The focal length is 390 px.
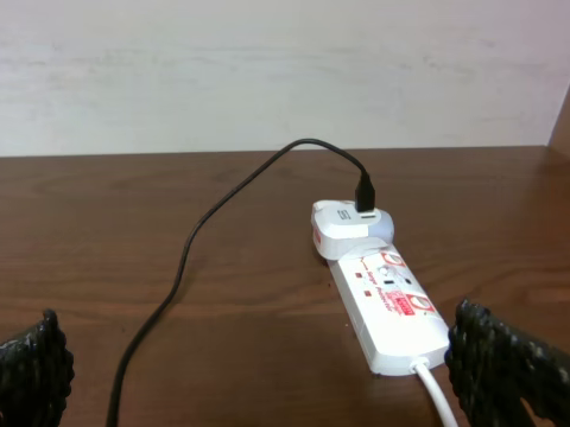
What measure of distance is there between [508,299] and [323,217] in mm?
175

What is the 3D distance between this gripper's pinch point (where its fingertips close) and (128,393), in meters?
0.204

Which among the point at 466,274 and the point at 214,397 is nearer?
the point at 214,397

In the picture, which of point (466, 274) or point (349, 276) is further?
point (466, 274)

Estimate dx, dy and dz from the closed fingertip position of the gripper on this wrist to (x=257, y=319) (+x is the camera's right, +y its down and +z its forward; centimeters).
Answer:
(-1.5, 5.2, 22.0)

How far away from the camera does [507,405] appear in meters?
0.073

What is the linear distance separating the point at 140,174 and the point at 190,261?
8.41 inches

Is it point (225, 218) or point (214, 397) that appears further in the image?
point (225, 218)

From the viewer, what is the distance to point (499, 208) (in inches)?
19.23

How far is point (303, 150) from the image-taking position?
0.621 meters

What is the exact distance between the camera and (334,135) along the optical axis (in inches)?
24.54

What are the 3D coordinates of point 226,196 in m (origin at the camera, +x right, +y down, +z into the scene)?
(-0.075, -0.022, 0.483)

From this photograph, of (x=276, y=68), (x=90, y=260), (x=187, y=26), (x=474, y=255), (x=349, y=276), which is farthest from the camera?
(x=276, y=68)

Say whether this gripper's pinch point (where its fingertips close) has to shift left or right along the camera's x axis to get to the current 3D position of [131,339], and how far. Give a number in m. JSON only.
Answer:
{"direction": "left", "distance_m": 0.110}

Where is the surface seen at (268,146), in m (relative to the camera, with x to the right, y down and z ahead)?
(-0.027, -0.107, 0.616)

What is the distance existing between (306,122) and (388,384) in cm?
42.5

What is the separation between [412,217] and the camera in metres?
0.461

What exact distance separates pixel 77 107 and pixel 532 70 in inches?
27.00

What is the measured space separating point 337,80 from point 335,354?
1.376 ft

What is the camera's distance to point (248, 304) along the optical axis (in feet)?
1.077

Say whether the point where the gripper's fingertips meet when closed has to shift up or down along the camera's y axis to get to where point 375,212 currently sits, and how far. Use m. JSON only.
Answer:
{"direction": "up", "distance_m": 0.035}

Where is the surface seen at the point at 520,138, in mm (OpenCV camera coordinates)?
(391, -126, 675)

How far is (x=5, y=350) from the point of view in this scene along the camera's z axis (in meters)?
0.073

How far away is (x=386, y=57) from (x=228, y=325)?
1.494 ft

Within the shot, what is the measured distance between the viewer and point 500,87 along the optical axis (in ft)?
2.041

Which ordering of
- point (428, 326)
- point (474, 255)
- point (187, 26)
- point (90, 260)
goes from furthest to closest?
point (187, 26) > point (474, 255) > point (90, 260) > point (428, 326)

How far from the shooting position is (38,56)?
495 mm
